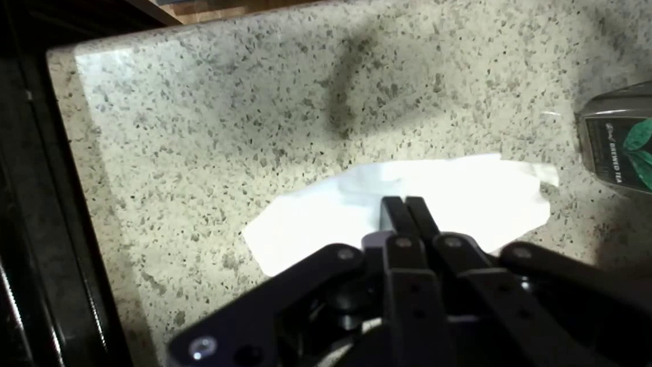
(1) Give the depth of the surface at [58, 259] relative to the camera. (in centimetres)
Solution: The surface at [58, 259] has a depth from the camera of 26.4 cm.
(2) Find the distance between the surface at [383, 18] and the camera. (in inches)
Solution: Looking through the camera, the surface at [383, 18] is about 11.4 in away.
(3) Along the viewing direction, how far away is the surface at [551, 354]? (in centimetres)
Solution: Measured from the camera, the surface at [551, 354] is 7.4 cm away.
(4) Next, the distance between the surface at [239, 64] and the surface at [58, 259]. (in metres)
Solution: The surface at [239, 64] and the surface at [58, 259] are 0.170 m apart.
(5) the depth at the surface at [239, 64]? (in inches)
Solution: The camera sees the surface at [239, 64] at a depth of 11.4 in.
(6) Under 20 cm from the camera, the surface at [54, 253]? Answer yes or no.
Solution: no
